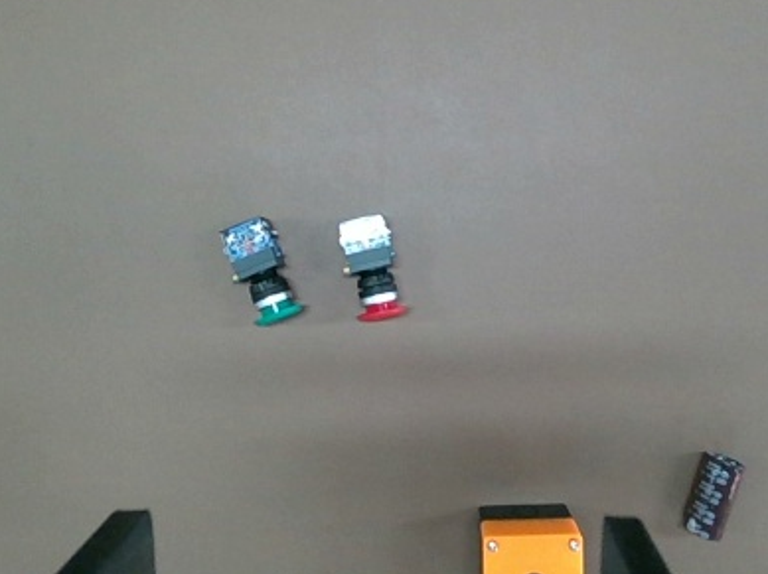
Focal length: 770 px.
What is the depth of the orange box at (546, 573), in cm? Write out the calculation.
Real size ≈ 7.2 cm
Edges: (482, 573), (583, 573)
Apparent size = 583 − 482 = 101 px
Distance = focal length × real size ÷ apparent size = 770 × 7.2 ÷ 101 = 54.9 cm
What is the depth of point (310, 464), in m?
0.61
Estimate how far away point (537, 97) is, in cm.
59.5
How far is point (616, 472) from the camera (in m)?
0.61
